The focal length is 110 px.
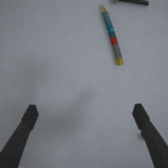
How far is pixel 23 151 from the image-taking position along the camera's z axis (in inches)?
11.38

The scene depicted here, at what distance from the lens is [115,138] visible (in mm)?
230

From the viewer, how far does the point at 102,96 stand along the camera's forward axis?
8.44 inches

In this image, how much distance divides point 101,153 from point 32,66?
0.258m

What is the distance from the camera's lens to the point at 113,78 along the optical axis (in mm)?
205

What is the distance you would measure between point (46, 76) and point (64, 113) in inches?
3.34

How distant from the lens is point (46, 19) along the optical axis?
198 millimetres

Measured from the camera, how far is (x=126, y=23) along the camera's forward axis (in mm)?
180

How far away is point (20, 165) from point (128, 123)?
43.0cm

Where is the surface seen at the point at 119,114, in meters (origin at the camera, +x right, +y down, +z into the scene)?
(0.072, 0.063, 0.218)

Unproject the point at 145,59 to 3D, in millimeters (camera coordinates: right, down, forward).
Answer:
(114, -45, 189)

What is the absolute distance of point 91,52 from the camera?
0.658 ft

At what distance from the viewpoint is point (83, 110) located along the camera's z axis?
0.226 m
